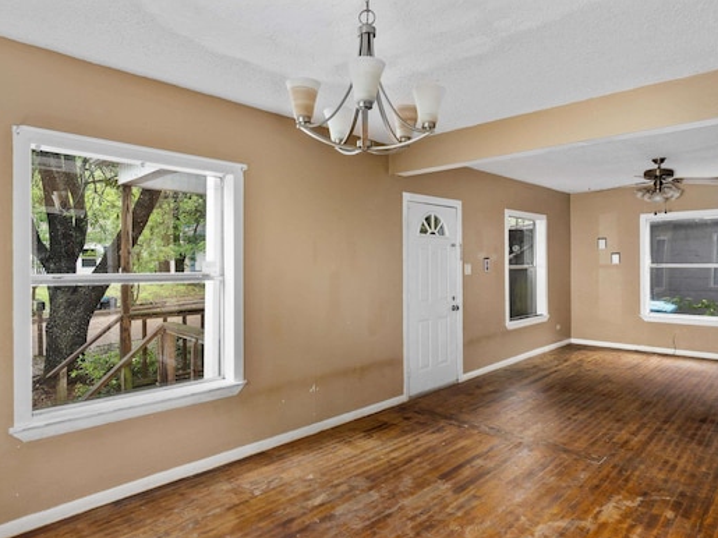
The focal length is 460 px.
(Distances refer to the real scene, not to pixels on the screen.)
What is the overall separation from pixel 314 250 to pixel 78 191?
5.63 ft

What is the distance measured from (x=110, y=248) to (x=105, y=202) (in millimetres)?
281

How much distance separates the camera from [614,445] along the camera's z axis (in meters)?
3.51

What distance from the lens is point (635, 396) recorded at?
4.75 m

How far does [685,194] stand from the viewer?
6513mm

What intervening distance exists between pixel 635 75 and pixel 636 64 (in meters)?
0.18

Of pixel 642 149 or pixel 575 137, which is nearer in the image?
pixel 575 137

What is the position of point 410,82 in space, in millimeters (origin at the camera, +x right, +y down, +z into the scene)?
(324, -1174, 2935)

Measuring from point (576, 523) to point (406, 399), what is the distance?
2324 millimetres

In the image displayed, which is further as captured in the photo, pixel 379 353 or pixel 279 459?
pixel 379 353

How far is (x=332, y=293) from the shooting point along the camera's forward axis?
397 centimetres

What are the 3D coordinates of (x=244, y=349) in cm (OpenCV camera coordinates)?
(-83, 58, 334)

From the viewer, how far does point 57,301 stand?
2634mm

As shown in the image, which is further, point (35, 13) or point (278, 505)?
point (278, 505)

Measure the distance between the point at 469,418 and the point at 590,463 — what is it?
1116 millimetres

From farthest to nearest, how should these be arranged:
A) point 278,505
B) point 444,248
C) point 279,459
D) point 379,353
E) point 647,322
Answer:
point 647,322 → point 444,248 → point 379,353 → point 279,459 → point 278,505

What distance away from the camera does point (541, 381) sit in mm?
5379

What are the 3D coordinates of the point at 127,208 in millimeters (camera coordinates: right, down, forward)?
(-1465, -383, 2914)

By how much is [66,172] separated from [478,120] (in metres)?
2.96

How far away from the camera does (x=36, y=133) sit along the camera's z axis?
8.00 ft

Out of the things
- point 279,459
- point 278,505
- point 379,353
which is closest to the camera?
point 278,505

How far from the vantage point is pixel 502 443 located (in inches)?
140

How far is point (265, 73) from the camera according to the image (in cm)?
282
